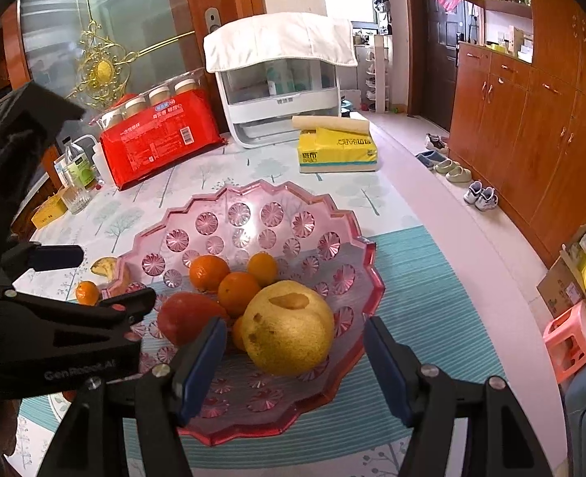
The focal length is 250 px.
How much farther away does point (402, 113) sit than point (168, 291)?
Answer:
2479 millimetres
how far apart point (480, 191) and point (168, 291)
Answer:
1844 millimetres
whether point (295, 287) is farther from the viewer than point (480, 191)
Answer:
no
